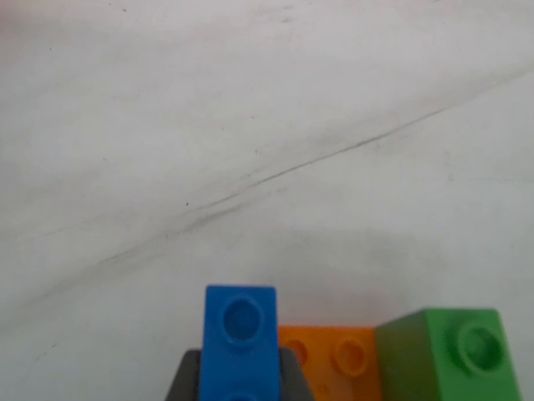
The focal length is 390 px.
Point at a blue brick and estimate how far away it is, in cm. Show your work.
Position in the image: (239, 368)
Endpoints: (199, 382), (279, 384)
Size in the image = sqrt((279 - 199)^2 + (384 - 382)^2) = 80 px
Actual size: about 1.5 cm
Depth = focal length * actual size / size in the image = 390 * 1.5 / 80 = 7.3 cm
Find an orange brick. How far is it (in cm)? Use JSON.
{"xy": [337, 351], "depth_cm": 10.2}
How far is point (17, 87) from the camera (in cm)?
17.2
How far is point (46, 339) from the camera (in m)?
0.126
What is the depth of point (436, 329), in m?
0.082
